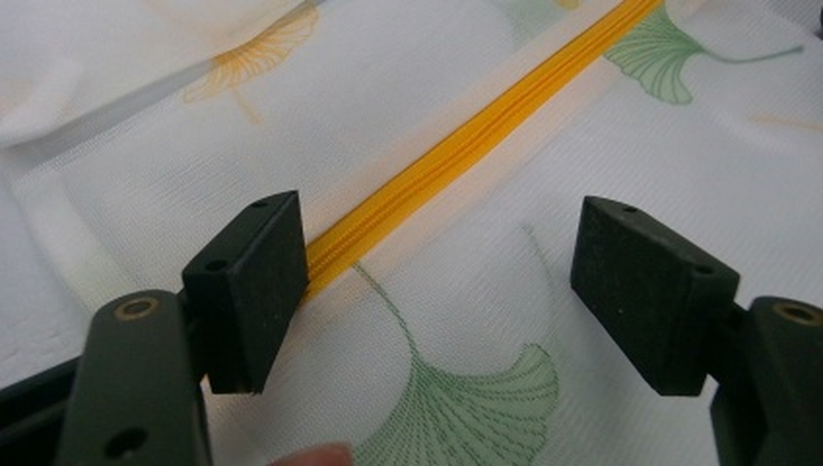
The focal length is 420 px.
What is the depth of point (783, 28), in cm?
14.3
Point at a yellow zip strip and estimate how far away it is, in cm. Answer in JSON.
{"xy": [389, 206], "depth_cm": 11.6}
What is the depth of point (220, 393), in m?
0.071
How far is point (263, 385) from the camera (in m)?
0.074
